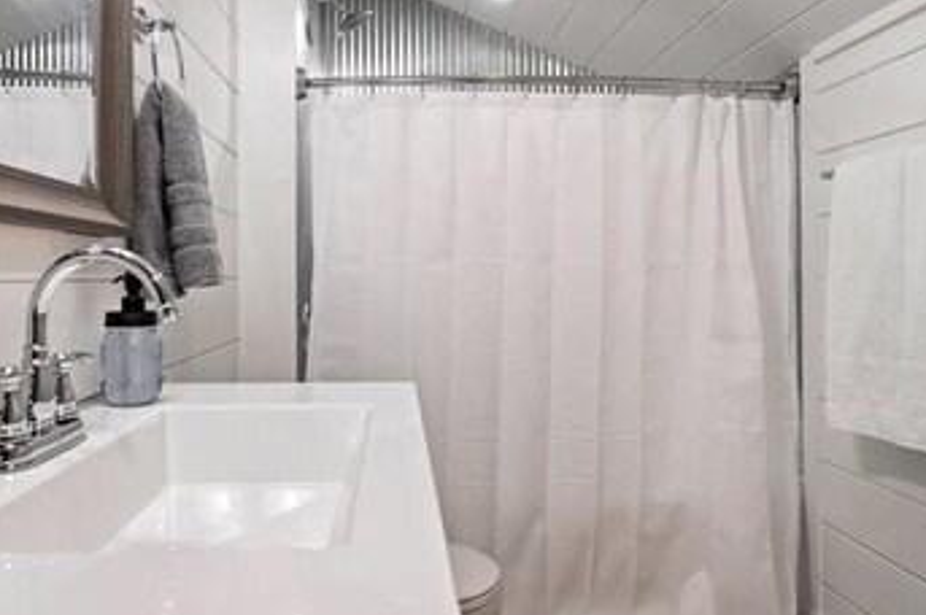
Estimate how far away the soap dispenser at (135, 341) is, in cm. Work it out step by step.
Opposite edges: (132, 275), (131, 407)
Actual size ≈ 19.3 cm
Size in pixels = √((132 - 131)² + (407 - 275)²) = 132 px
Focal length ≈ 650 px
Distance = focal length · actual size / size in pixels = 650 · 19.3 / 132 = 95.0 cm
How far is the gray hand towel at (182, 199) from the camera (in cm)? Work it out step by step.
Opposite edges: (148, 84), (182, 293)
Actual size ≈ 36.6 cm
Size in pixels = √((182 - 148)² + (293 - 84)²) = 212 px
Distance = focal length · actual size / size in pixels = 650 · 36.6 / 212 = 112.2 cm
